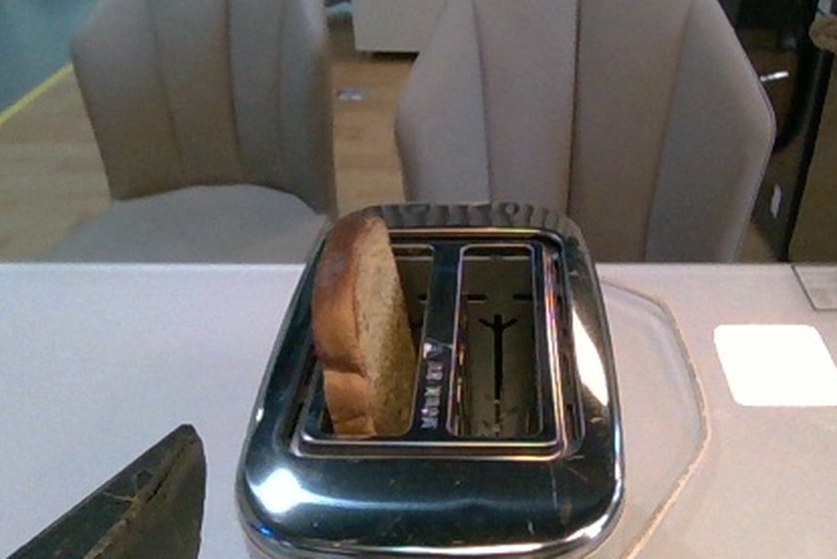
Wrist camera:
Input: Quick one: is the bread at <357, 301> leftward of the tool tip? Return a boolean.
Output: True
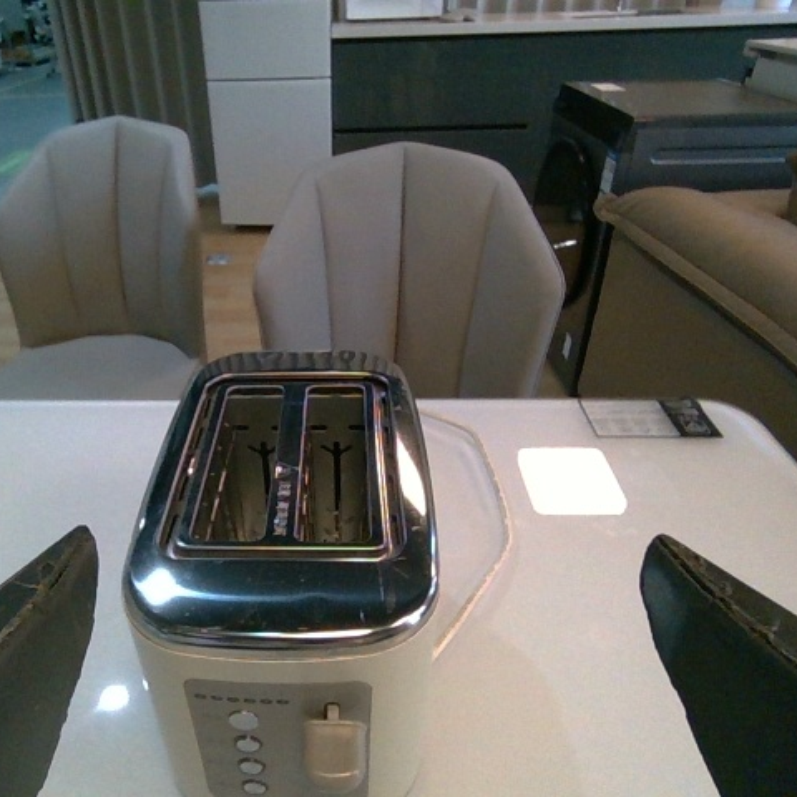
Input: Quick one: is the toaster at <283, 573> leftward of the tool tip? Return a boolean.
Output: True
